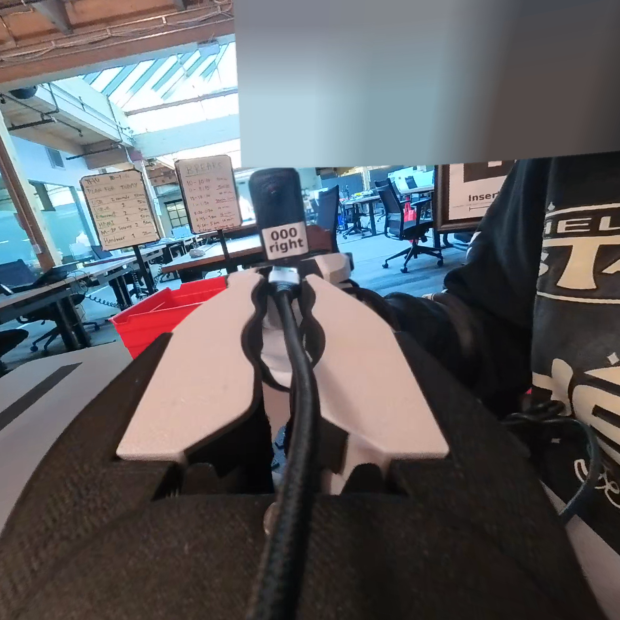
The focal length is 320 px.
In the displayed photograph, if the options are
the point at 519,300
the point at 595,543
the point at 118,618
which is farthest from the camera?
the point at 519,300

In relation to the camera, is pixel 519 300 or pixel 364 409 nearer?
pixel 364 409

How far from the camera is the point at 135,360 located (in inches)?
3.22

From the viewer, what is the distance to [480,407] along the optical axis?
0.249 feet

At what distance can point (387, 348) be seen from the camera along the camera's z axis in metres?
0.09

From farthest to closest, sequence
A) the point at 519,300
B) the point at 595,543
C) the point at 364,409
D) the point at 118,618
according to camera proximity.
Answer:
the point at 519,300 → the point at 595,543 → the point at 364,409 → the point at 118,618

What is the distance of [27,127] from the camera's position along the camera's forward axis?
4491 millimetres

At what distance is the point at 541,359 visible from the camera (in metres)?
0.28

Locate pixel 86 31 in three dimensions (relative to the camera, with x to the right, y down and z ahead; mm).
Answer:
(-2413, -3001, 3188)

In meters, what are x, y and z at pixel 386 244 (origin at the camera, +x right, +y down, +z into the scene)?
(1.117, -0.980, 4.873)

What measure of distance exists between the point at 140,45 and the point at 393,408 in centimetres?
479.2

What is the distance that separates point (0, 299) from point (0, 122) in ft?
10.10

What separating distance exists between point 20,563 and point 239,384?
0.151 feet

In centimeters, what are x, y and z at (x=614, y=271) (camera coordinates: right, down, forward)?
(19.4, -2.5, 22.1)

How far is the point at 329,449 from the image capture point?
7.2 cm

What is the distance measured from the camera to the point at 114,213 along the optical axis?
1.33 meters

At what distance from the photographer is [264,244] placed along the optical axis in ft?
0.96

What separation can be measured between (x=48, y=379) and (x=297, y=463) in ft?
2.32

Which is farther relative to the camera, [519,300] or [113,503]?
[519,300]

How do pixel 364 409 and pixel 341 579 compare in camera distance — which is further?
pixel 364 409

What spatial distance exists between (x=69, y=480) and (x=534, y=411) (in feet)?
1.09

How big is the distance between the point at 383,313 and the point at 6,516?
383 mm

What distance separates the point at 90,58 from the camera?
3.30 m
